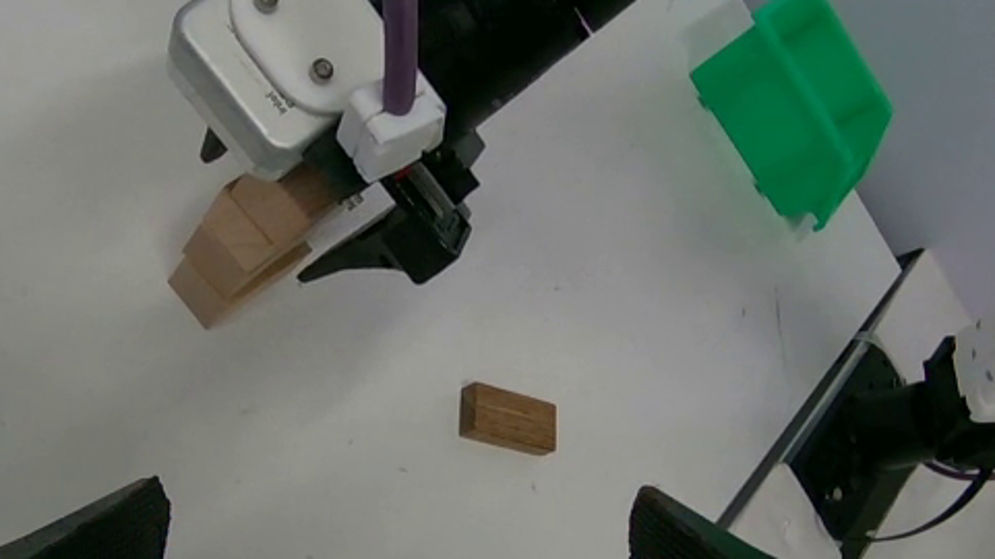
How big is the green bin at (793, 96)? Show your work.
True size ≈ 15.3 cm
Opposite edges: (751, 28), (852, 187)
Apparent size = √((852 − 751)² + (187 − 28)²) = 188 px
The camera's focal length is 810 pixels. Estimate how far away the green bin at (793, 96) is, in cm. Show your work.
Distance = focal length × true size ÷ apparent size = 810 × 15.3 ÷ 188 = 65.9 cm
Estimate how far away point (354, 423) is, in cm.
42.5
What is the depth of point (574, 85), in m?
0.596
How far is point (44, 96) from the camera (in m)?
0.380
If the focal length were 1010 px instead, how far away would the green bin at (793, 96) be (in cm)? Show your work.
Distance = focal length × true size ÷ apparent size = 1010 × 15.3 ÷ 188 = 82.2 cm
